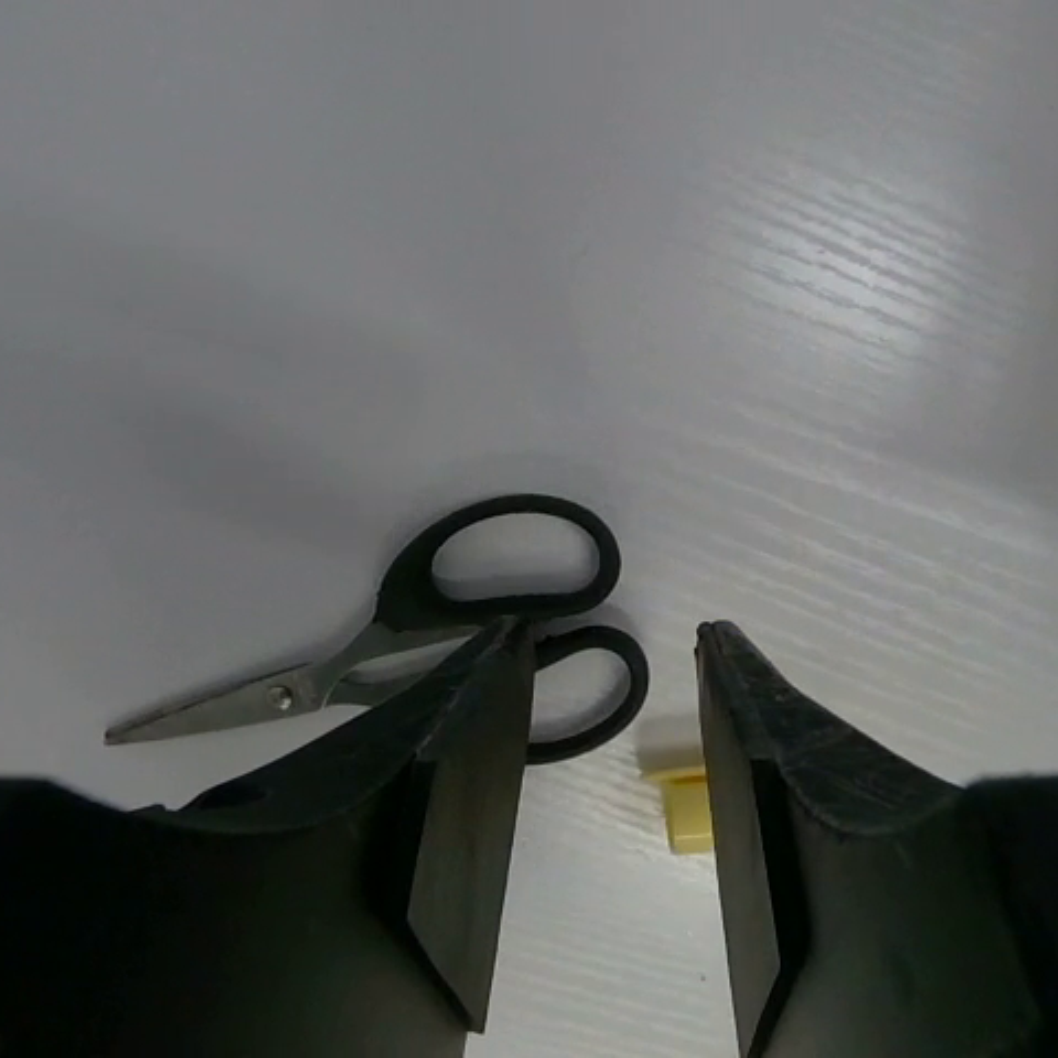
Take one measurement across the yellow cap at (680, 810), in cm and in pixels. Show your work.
Actual span: about 1.7 cm
Edges: (674, 770), (688, 853)
Span in the image = sqrt((688 - 674)^2 + (853 - 770)^2) = 84 px
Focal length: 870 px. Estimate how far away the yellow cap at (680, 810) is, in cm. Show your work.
Depth = focal length * actual span / span in the image = 870 * 1.7 / 84 = 17.6 cm
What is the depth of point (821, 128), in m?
0.17
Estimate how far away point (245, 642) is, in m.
0.18
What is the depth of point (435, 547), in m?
0.18
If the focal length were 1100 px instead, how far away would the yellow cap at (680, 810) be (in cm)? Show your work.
Depth = focal length * actual span / span in the image = 1100 * 1.7 / 84 = 22.3 cm
